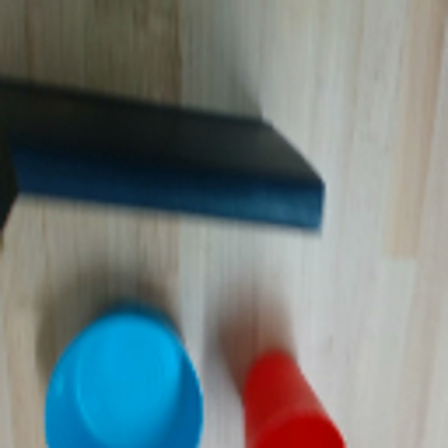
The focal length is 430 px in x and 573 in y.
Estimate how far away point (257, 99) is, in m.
0.325
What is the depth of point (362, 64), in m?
0.327
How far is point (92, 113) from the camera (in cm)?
25.7
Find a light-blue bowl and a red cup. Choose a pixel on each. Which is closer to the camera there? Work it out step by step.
Light-blue bowl: at (124, 390), depth ≈ 35.8 cm
Red cup: at (288, 407), depth ≈ 29.2 cm
Depths: 29.2 < 35.8
Closer to the camera: red cup
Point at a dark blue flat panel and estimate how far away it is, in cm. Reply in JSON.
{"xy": [166, 166], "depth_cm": 19.6}
